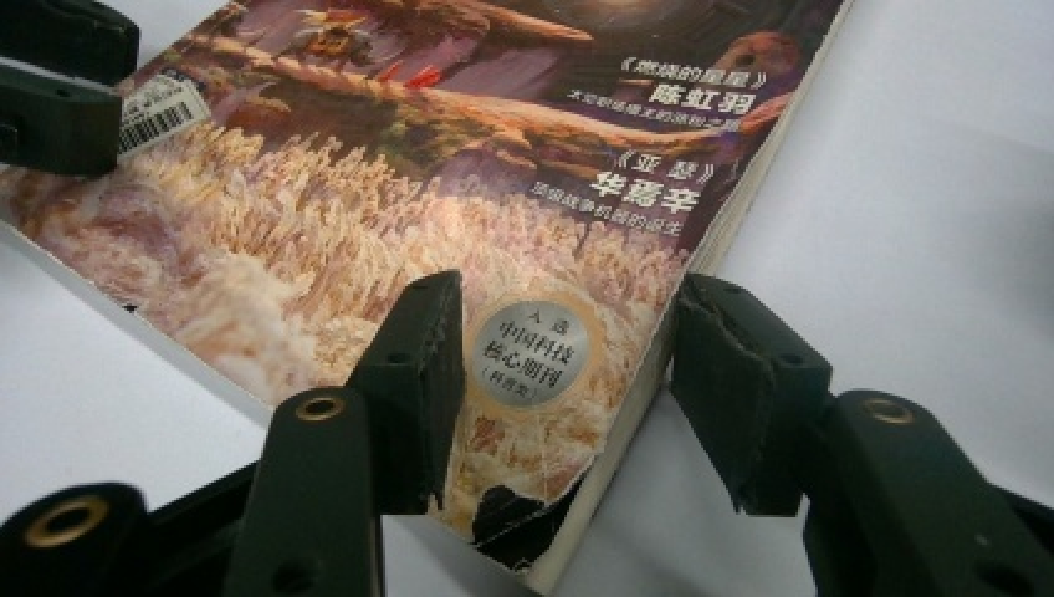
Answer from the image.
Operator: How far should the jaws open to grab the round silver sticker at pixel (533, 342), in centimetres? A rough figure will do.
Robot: About 2 cm.
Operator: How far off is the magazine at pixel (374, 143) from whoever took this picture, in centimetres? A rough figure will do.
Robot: That's 14 cm.
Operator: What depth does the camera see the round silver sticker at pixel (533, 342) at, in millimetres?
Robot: About 94 mm from the camera.
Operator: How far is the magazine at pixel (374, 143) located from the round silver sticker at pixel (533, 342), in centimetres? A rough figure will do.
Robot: 7 cm
